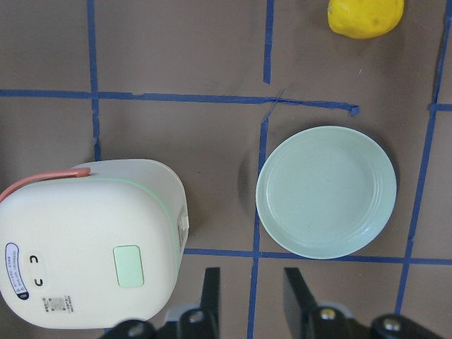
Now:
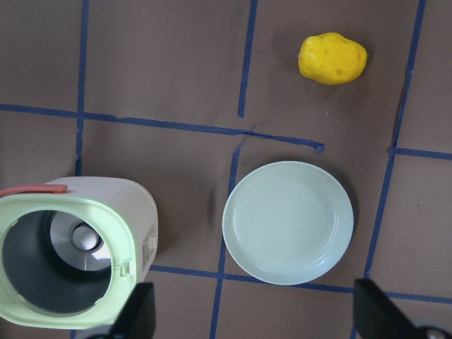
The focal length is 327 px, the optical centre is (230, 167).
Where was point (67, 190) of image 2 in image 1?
[90, 173]
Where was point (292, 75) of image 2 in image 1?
[320, 33]
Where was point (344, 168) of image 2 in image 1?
[381, 130]
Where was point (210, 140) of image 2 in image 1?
[236, 111]
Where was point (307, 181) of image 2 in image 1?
[343, 146]
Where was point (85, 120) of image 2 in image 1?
[100, 100]
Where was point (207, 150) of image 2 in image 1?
[233, 122]
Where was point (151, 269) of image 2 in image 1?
[185, 252]
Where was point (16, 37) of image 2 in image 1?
[19, 15]
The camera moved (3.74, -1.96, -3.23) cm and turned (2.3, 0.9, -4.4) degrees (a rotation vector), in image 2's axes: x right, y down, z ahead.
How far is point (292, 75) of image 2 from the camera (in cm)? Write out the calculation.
Match in image 1: (320, 33)
Lens distortion: small
Without the rotation = (320, 33) rotated by (-2.3, -0.9, 4.4) degrees = (323, 56)
Shift in x = 323 - 292 = 31 px
Pixels from centre = 323 - 230 = 93 px
Depth = (focal length * move right - pixels from centre * move ahead) / shift = (327 * 3.74 - 93 * (-3.23)) / 31 = (1222.98 - (-300.39)) / 31 = 1523.37 / 31 = 49.1 cm
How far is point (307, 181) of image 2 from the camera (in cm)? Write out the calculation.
Match in image 1: (343, 146)
Lens distortion: small
Without the rotation = (343, 146) rotated by (-2.3, -0.9, 4.4) degrees = (338, 168)
Shift in x = 338 - 307 = 31 px
Pixels from centre = 338 - 230 = 108 px
Depth = (focal length * move right - pixels from centre * move ahead) / shift = (327 * 3.74 - 108 * (-3.23)) / 31 = (1222.98 - (-348.84)) / 31 = 1571.82 / 31 = 50.7 cm
